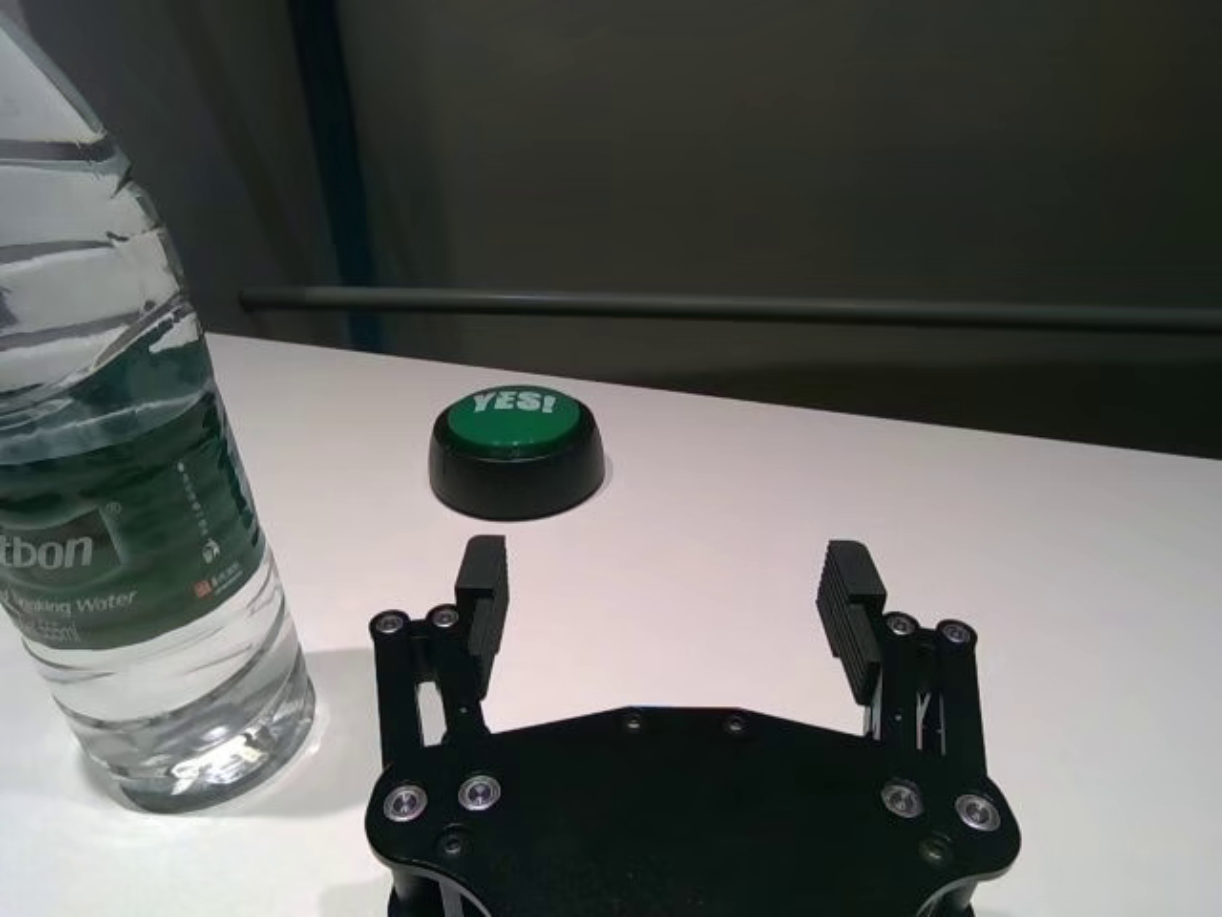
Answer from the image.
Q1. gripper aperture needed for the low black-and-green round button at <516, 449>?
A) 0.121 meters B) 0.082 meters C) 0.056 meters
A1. B

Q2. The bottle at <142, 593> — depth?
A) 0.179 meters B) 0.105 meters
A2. A

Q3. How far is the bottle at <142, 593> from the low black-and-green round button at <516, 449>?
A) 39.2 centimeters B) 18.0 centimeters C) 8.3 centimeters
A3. B

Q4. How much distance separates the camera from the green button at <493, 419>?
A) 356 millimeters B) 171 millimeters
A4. A

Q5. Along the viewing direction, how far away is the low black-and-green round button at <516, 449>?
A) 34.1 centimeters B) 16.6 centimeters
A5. A

